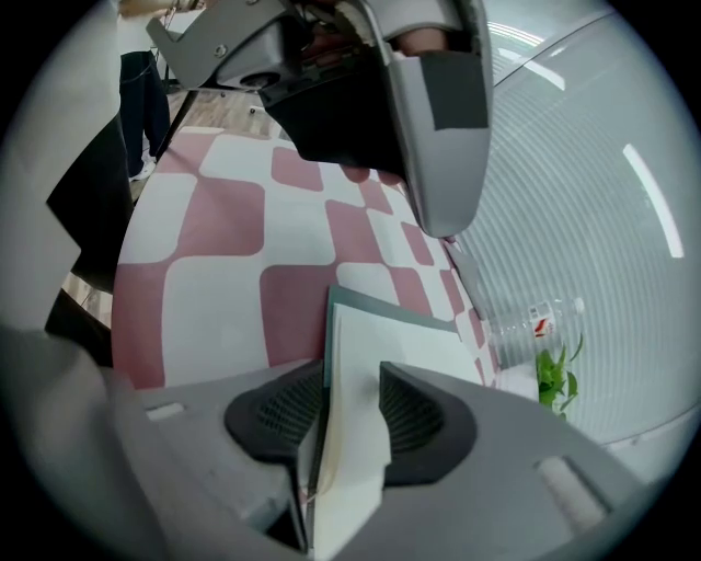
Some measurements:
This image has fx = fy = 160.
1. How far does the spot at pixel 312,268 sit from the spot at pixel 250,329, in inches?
2.7 in
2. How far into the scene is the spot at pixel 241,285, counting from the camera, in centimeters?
10.1 cm
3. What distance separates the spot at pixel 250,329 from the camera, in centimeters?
9.4 cm
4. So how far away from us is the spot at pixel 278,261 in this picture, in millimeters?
123 mm
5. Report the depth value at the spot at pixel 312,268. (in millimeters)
138 mm
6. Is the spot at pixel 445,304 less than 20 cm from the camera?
Nope
